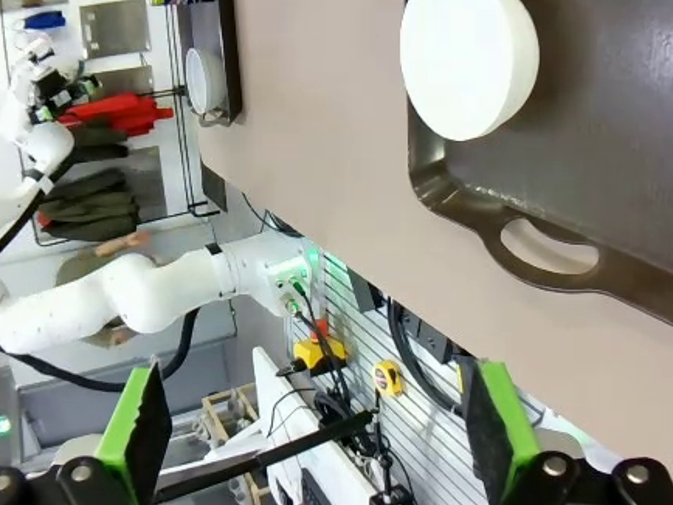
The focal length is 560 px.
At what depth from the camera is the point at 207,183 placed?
4601 millimetres

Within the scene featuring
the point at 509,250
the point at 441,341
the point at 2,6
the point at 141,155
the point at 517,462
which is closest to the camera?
the point at 517,462

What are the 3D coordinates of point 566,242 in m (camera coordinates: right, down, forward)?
(0.155, -0.005, 0.359)

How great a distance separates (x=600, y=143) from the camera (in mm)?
315

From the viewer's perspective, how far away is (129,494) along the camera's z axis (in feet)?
0.316

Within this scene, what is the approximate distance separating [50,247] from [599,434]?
453.8cm

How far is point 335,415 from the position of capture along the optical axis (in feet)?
3.751

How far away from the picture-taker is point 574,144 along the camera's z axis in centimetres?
33.5

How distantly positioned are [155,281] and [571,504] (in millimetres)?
1014

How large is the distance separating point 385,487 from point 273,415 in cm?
43.4

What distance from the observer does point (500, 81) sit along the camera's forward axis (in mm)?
307

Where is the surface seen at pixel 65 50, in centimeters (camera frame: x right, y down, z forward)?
(-192.5, -143.0, 350.9)

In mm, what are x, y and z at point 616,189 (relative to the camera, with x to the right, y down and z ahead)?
(171, -36, 314)

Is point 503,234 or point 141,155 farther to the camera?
point 141,155

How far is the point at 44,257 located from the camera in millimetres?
4153

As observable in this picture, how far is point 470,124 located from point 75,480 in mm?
307

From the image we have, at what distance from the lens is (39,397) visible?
4194mm

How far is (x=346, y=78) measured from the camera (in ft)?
1.877

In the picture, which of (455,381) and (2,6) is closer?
(455,381)

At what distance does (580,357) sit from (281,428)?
1026 millimetres

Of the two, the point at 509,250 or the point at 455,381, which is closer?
the point at 509,250

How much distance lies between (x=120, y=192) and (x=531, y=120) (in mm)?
4219

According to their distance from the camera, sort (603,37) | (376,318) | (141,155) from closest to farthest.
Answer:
(603,37) < (376,318) < (141,155)
